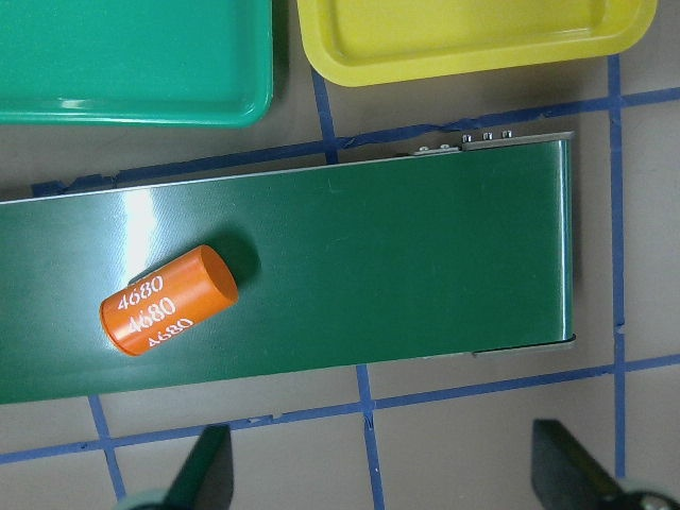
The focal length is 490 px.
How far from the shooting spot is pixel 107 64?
0.385 m

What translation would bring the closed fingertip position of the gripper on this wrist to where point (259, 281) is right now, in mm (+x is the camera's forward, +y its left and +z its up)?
(199, 72, 39)

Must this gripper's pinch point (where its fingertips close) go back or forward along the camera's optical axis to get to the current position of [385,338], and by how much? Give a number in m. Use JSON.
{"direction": "forward", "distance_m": 0.208}

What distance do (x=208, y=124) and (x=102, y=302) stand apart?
0.151 meters

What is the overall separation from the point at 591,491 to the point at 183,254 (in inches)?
11.90

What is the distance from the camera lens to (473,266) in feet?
1.174

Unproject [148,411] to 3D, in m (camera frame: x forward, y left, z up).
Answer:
(0.455, 0.179, -0.144)

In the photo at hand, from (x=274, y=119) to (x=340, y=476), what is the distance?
337 mm

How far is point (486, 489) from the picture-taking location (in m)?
0.485

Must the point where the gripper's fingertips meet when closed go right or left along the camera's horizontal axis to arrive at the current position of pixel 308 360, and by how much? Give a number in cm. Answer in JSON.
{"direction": "left", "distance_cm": 3.7}

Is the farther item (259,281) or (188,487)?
(259,281)

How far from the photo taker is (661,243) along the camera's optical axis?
1.418ft

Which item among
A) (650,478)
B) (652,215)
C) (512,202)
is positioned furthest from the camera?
(650,478)

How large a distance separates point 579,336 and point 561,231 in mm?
146

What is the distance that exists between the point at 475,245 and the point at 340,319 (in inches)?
4.38

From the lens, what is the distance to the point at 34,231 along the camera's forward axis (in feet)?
1.136

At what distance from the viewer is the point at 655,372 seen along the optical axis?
46.1cm

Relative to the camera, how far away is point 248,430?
0.463 meters

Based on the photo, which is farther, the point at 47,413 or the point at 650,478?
the point at 650,478

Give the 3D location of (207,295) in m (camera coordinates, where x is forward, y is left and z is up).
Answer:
(0.333, 0.091, -0.028)

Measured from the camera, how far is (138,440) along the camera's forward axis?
1.516 ft

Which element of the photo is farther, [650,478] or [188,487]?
[650,478]

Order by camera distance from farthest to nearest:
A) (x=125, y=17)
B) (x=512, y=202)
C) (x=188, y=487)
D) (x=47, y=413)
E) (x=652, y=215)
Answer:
(x=47, y=413) → (x=652, y=215) → (x=125, y=17) → (x=512, y=202) → (x=188, y=487)

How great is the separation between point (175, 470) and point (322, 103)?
0.364 m

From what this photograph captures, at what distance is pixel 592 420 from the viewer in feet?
1.544

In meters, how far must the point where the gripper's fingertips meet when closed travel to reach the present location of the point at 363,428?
0.323

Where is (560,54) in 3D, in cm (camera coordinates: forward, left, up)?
(36.6, -16.2, 14.9)
